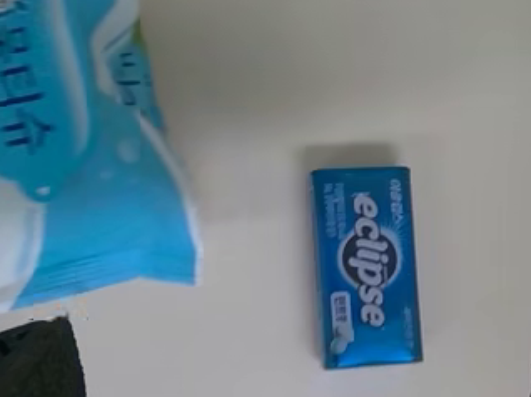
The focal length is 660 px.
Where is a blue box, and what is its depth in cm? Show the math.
Location: (363, 206)
Edge pixels: (359, 168), (372, 365)
Apparent size = sqrt((372 - 359)^2 + (365 - 168)^2) = 197 px
Physical size: about 7.4 cm
Distance from the camera = focal length * physical size / apparent size = 660 * 7.4 / 197 = 24.8 cm
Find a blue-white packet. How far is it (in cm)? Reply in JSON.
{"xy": [65, 202], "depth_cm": 20.4}
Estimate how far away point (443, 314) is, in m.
0.270
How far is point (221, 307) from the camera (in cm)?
25.6
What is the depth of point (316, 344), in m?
0.261
